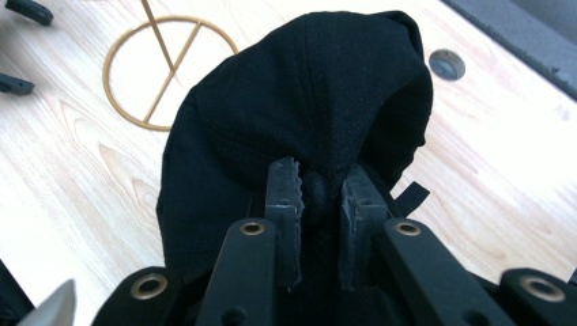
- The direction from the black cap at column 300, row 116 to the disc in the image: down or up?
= up
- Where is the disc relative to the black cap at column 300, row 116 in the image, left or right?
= right
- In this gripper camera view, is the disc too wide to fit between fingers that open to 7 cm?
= no
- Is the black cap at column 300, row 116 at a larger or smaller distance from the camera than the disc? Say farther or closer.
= closer
